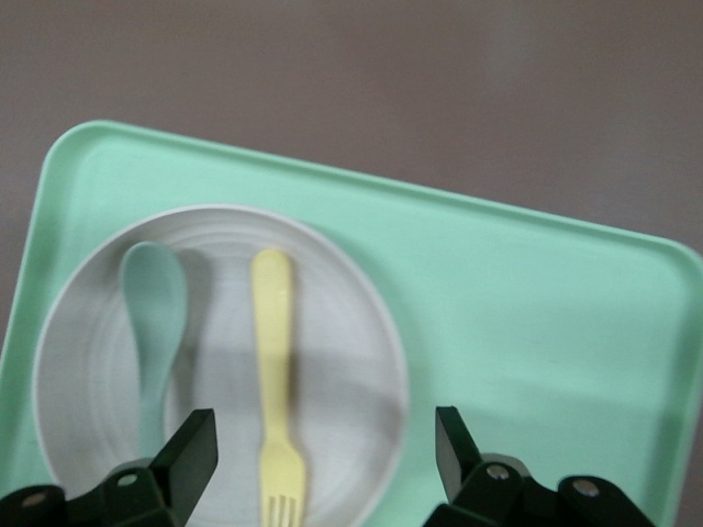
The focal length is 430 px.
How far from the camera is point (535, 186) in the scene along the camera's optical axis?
23.9cm

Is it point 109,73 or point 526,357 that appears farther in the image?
point 109,73

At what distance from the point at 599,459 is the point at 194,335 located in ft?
0.772

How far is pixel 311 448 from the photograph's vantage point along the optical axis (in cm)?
23.8

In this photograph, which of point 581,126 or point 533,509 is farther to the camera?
point 581,126

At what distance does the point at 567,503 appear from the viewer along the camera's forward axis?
96 millimetres

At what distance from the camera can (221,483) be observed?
237 millimetres

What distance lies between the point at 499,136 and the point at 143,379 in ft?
0.776

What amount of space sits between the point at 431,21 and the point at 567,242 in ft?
0.490

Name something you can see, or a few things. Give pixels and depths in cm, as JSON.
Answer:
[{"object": "fork", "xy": [275, 384], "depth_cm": 23.3}]

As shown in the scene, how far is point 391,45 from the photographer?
0.247 m

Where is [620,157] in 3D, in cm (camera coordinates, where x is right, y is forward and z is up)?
(15.0, 23.7, 6.1)

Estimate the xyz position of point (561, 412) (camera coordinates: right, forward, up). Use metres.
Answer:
(0.115, 0.234, -0.082)

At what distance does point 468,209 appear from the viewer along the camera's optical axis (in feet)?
0.786

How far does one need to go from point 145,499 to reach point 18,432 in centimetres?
21.1

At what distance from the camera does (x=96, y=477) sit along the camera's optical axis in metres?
0.235

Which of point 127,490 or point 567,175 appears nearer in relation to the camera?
point 127,490

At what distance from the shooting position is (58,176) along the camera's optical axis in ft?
0.814
